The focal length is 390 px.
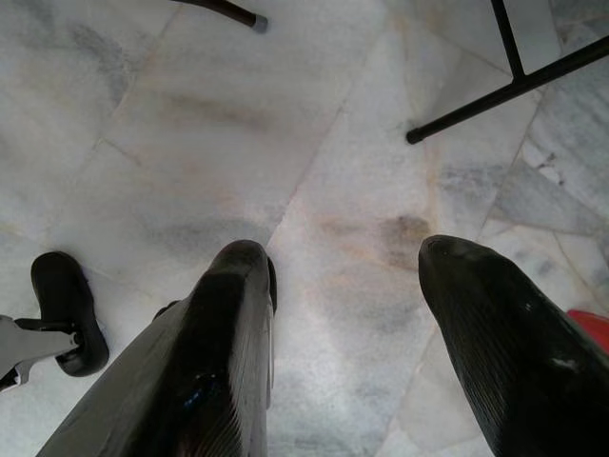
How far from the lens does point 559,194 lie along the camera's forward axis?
692 millimetres

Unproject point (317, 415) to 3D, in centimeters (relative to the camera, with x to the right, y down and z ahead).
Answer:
(2.2, 31.2, 62.8)

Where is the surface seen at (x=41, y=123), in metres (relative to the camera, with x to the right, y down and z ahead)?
(-0.425, -0.166, 0.616)

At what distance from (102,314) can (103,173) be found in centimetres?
22.6

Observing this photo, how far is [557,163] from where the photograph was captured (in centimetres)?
69.5

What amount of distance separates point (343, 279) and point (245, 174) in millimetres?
239

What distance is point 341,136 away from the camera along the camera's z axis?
0.66 meters

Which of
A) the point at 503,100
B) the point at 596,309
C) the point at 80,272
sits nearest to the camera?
the point at 503,100

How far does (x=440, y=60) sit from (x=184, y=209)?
516 millimetres

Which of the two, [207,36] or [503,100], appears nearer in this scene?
[503,100]

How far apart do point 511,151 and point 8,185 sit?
2.789ft

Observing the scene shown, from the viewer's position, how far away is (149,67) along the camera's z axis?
2.086ft

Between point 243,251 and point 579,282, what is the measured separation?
79.4 centimetres

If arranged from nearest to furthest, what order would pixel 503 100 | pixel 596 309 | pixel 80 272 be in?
pixel 503 100, pixel 80 272, pixel 596 309

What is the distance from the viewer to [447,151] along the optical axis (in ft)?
2.20

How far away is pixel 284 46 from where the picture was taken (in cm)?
65.6

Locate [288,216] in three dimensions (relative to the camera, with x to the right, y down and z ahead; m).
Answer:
(-0.026, -0.015, 0.640)

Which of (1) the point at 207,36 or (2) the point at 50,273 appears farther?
(1) the point at 207,36

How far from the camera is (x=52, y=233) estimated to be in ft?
1.99

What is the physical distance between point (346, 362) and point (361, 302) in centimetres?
10.1

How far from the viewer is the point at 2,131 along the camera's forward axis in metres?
0.61

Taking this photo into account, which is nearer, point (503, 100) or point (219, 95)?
point (503, 100)

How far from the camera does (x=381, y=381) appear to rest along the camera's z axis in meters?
0.64
